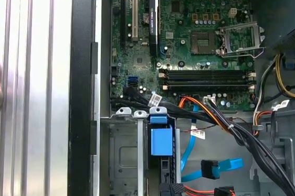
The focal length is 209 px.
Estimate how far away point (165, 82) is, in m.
0.34
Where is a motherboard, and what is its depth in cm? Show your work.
Location: (200, 37)
Edges: (112, 45), (261, 48)
Size in pixels = √((261 − 112)² + (48 − 45)²) = 149 px
Actual size ≈ 24.5 cm
Distance = focal length × actual size ÷ size in pixels = 209 × 24.5 ÷ 149 = 34.4 cm
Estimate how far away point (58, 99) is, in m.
0.37
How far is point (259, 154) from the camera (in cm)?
24.8
